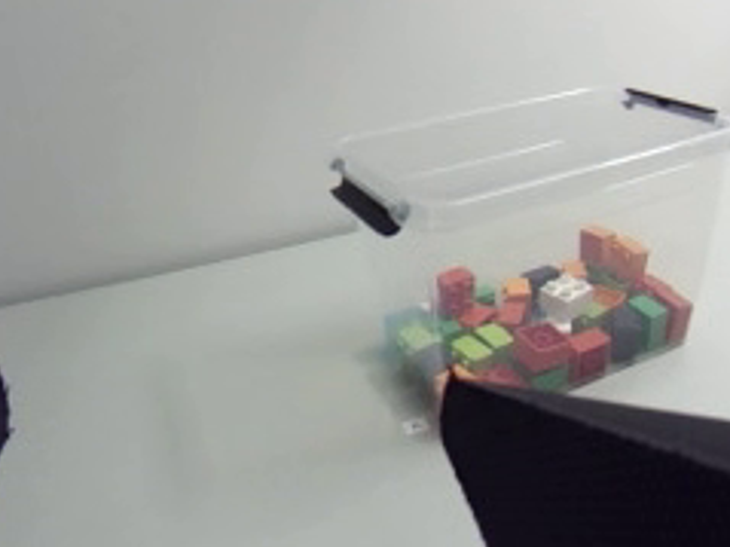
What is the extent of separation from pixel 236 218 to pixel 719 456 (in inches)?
30.02

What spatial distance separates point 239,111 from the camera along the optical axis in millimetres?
750

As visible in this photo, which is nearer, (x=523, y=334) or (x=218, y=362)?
(x=523, y=334)

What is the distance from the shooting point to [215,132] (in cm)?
75.1

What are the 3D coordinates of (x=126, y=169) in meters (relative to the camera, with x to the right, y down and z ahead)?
(-0.265, -0.116, 0.735)

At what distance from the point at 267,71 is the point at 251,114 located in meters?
0.05

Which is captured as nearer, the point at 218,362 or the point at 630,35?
the point at 218,362

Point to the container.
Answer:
[557, 175]

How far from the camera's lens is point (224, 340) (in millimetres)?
627

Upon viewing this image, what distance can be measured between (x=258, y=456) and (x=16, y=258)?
1.452 ft

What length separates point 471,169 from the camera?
57.0cm

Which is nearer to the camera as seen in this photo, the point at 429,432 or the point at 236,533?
the point at 236,533

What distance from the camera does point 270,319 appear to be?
25.94 inches

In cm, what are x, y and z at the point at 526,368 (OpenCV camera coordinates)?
(11.4, 6.6, 47.0)

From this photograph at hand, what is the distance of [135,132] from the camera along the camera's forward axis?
2.372 feet

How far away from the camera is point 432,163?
55.6 centimetres

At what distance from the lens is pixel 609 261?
45.3cm

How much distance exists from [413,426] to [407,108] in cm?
44.1
